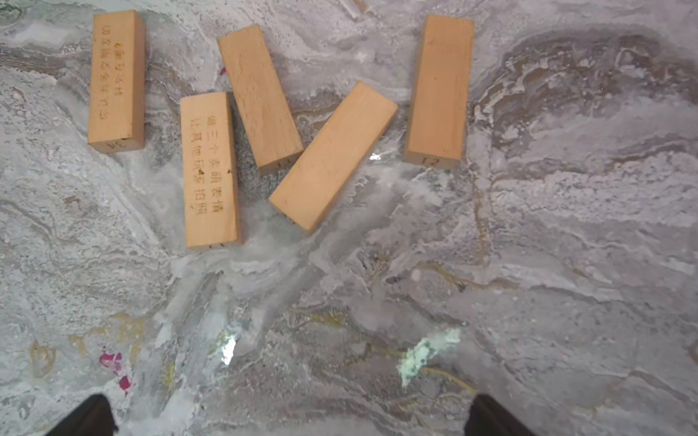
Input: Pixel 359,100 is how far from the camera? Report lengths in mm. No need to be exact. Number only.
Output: 187
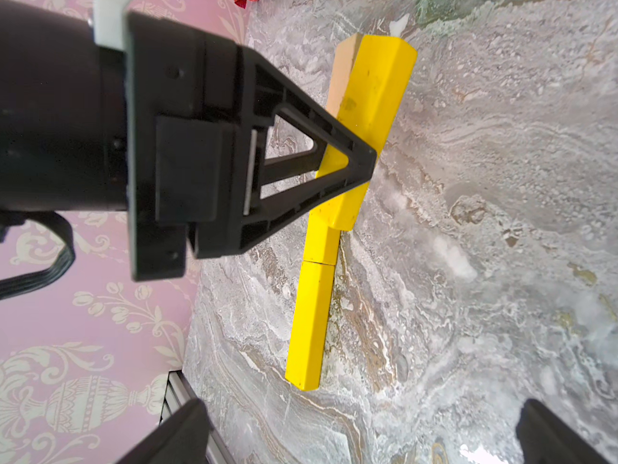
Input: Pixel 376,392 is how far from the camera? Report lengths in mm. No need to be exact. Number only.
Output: 205
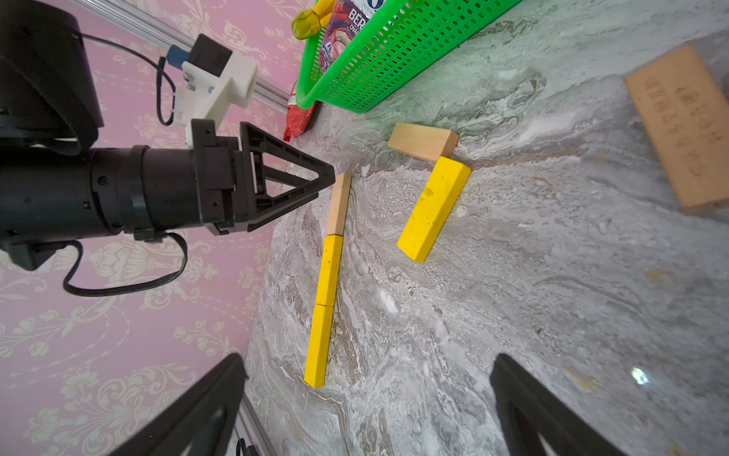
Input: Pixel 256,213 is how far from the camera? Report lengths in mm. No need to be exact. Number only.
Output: 184
